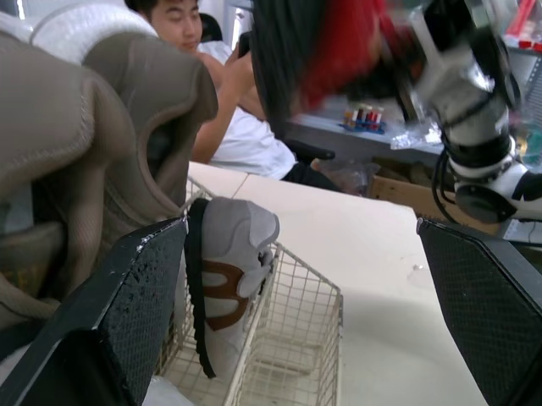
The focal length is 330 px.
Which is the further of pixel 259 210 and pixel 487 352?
pixel 259 210

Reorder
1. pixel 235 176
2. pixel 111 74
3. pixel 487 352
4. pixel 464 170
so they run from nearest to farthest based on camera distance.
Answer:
pixel 487 352, pixel 111 74, pixel 464 170, pixel 235 176

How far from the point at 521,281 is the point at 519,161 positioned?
0.36 metres

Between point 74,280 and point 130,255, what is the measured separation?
0.245 feet

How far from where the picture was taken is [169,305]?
0.09m

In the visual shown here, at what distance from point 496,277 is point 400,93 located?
185mm

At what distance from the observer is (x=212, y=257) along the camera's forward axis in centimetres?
22.4

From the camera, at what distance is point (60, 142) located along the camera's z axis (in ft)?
0.33

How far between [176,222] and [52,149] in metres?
0.04

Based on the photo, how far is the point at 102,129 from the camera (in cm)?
10.8

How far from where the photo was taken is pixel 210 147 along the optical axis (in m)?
0.84

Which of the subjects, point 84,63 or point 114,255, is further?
point 84,63

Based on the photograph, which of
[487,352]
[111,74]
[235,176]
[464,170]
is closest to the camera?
[487,352]

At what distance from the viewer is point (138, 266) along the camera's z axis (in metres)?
0.07

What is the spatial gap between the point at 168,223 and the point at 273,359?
28.1cm

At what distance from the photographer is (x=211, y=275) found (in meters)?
0.23

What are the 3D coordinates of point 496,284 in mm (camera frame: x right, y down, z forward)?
(45, 17, 66)

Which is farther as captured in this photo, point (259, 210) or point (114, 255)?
point (259, 210)

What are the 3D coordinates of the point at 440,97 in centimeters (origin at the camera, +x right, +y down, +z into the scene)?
(13.0, -8.1, 25.5)

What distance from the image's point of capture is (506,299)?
64 millimetres

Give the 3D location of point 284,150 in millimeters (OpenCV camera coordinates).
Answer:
(42, -173, 1102)

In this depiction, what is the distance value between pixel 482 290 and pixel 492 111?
27.8 cm

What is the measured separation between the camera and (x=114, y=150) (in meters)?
0.12
